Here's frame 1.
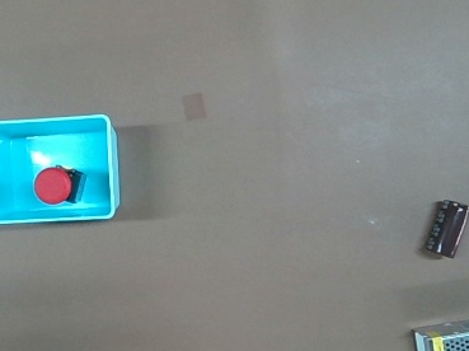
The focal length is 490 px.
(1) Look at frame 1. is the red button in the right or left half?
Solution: left
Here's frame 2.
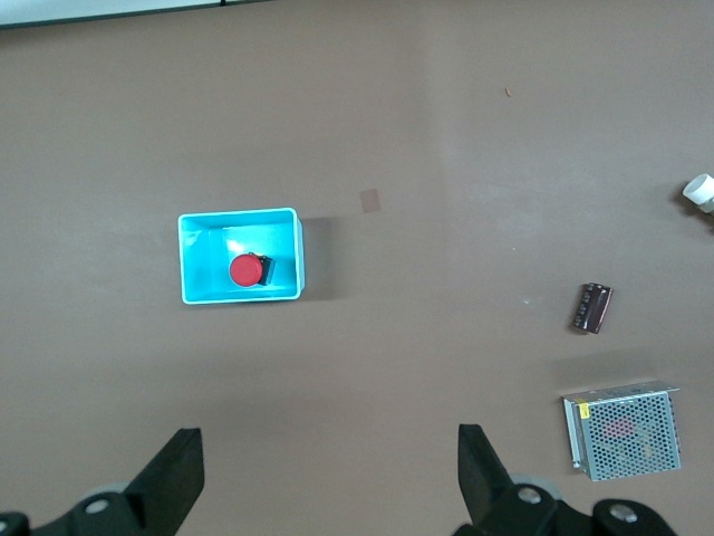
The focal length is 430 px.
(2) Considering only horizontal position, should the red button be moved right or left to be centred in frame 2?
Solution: right
